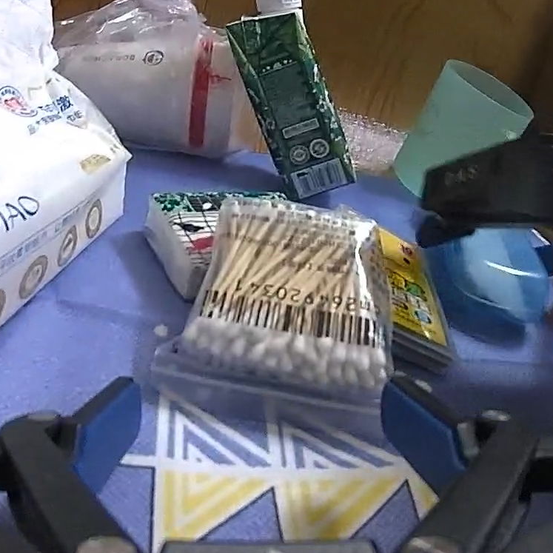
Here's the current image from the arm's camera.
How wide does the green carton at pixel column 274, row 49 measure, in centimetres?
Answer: 4.5 cm
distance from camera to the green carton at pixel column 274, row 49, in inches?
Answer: 12.1 in
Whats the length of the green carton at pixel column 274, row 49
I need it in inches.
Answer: 4.5 in
